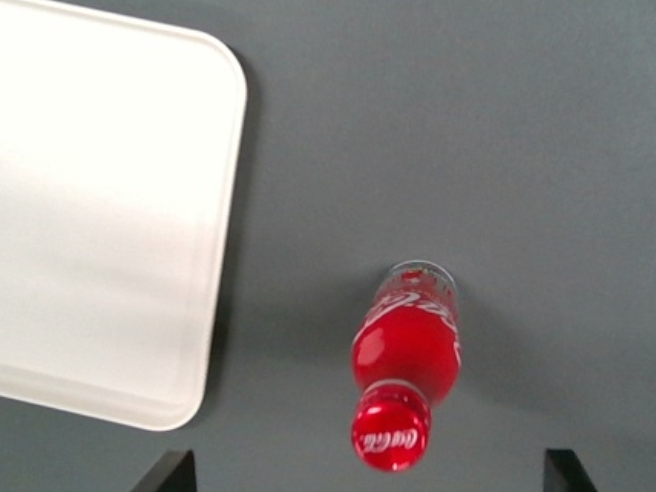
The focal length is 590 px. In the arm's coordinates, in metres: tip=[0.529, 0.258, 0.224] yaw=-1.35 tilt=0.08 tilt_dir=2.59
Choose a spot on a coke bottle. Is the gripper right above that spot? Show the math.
Coke bottle: pixel (405, 342)
Where the gripper would land: (393, 334)
Gap right in the image: about 0.006 m
Gap up in the image: about -0.002 m
Image right, in the arm's axes = (cos(yaw), sin(yaw)) = (cos(-1.35), sin(-1.35)) = (0.219, -0.976)
Image up, in the arm's axes = (-sin(yaw), cos(yaw)) = (0.976, 0.219)
Move = gap right * image right + gap up * image up = 0.006 * (0.219, -0.976) + (-0.002) * (0.976, 0.219) = (-0.001, -0.006) m
Target = tip + move = (0.529, 0.258) + (-0.001, -0.006) = (0.528, 0.252) m
Distance to move = sqrt((-0.001)^2 + (-0.006)^2) = 0.006 m
Lined up (within 0.02 m)? 0.006 < 0.02, so yes
